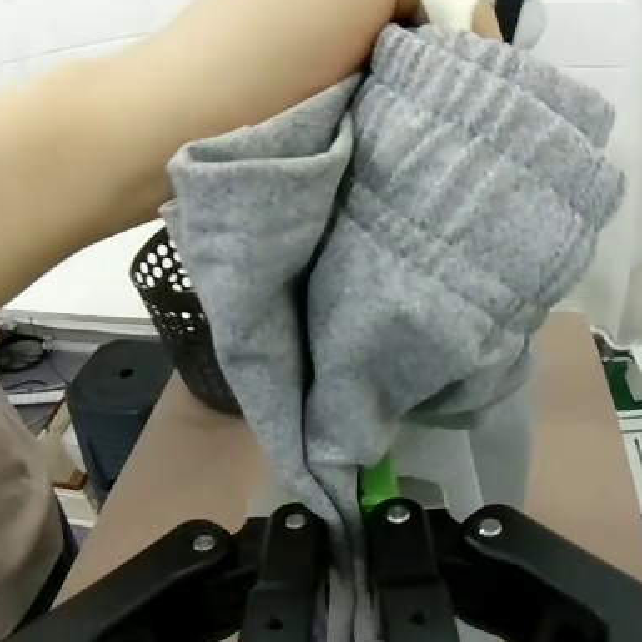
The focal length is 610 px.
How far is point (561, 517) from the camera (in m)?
0.525
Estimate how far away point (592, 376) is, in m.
0.691
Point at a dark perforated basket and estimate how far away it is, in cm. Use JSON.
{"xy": [167, 304], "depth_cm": 63.4}
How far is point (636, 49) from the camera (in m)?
1.360
